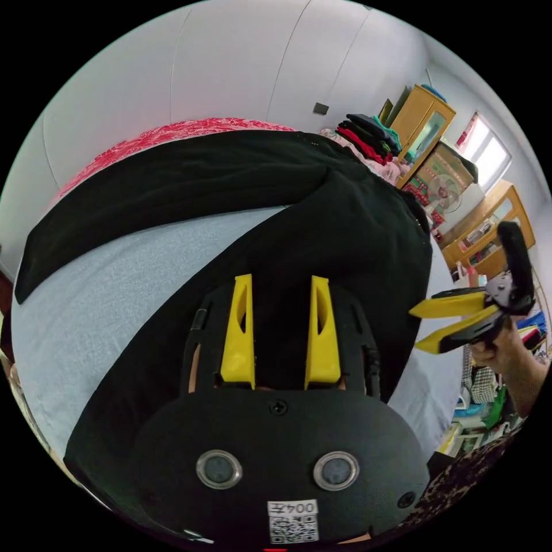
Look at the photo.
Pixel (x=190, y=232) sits 25 cm from the camera.
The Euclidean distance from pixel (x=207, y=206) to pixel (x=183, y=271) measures 13 cm.
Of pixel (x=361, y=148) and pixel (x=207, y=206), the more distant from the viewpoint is pixel (x=361, y=148).
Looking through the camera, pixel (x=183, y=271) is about 22 cm away.
